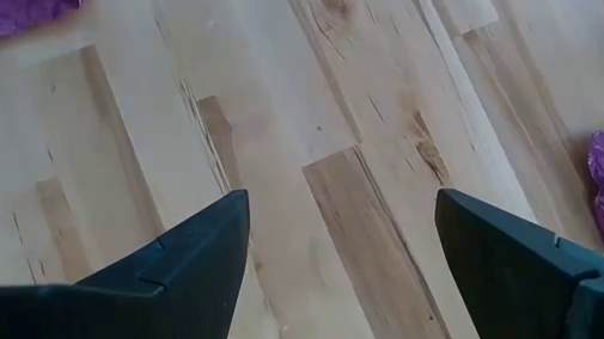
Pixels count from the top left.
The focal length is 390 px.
The hand-frame displacement from the fingertips to the purple packet at (12, 1) is 19 cm left, 5 cm up and 15 cm forward.
